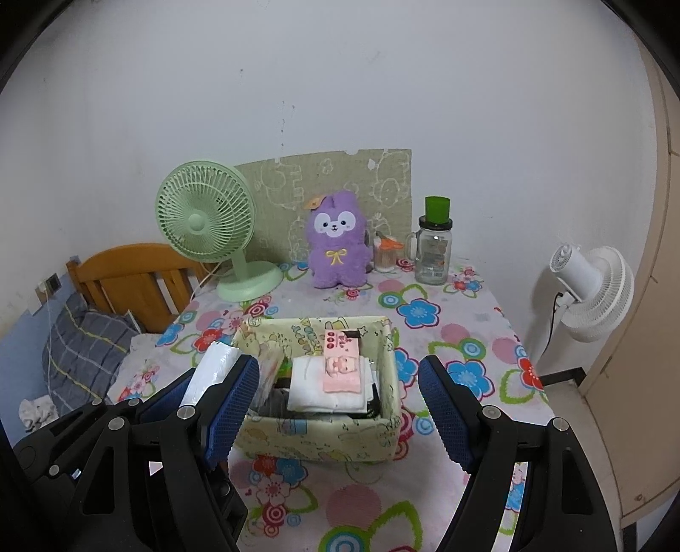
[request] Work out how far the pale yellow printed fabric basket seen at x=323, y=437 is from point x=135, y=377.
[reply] 40.5 cm
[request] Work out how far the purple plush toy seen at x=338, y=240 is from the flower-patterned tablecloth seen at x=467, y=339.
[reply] 32.4 cm
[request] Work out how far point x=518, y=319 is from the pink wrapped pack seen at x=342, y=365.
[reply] 78.4 cm
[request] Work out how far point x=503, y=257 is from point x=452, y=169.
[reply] 29.7 cm
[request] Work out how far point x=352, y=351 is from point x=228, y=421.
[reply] 22.2 cm
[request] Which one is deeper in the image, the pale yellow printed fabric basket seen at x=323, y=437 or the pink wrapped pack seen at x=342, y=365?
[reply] the pink wrapped pack
